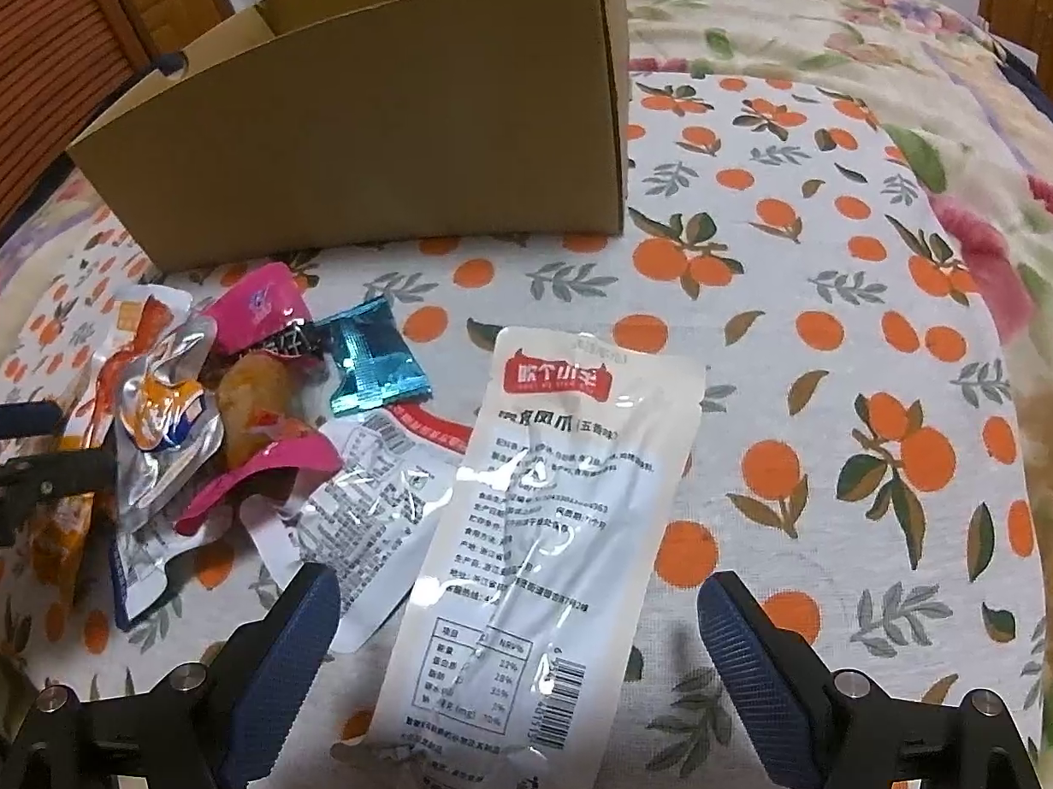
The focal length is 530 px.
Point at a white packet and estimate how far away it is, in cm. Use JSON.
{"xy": [490, 725], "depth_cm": 12.3}
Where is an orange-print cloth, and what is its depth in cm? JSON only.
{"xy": [785, 250], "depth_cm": 20.7}
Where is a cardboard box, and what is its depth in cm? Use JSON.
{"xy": [438, 89], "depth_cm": 16.8}
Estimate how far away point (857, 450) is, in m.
0.156
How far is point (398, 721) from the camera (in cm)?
12.6
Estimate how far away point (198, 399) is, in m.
0.170
